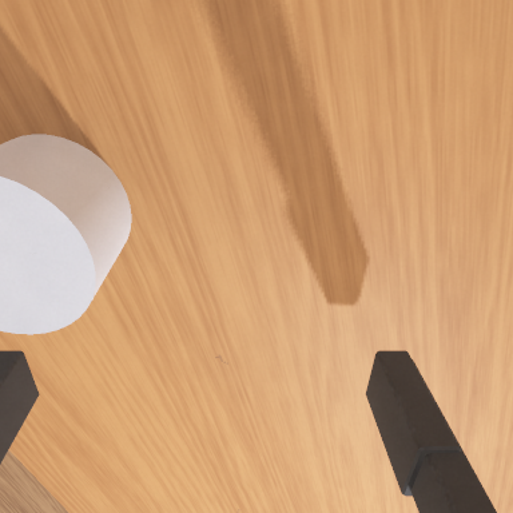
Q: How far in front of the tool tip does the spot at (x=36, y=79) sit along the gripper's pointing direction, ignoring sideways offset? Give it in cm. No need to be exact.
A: Roughly 2 centimetres
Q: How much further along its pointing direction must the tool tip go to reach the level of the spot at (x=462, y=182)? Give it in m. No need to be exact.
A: Roughly 0.02 metres
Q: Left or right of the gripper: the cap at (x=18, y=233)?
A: Left
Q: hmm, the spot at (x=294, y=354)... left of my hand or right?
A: Right
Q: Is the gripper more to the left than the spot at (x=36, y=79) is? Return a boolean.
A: False
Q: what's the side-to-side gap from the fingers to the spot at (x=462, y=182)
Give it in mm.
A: Right by 70 millimetres
